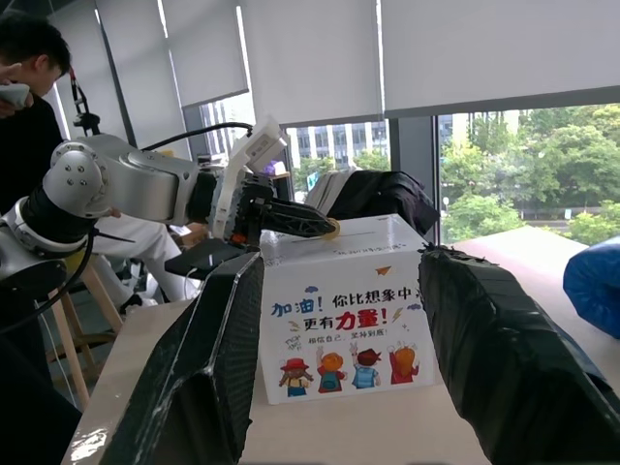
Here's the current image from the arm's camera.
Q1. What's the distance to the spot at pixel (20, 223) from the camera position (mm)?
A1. approximately 333mm

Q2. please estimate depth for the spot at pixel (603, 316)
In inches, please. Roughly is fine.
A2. approximately 15in

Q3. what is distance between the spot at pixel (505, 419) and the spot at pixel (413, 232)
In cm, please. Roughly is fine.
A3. approximately 31cm

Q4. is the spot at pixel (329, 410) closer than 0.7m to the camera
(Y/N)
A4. Y

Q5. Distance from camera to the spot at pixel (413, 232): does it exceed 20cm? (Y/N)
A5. Y

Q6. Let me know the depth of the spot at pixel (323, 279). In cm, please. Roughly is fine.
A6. approximately 33cm

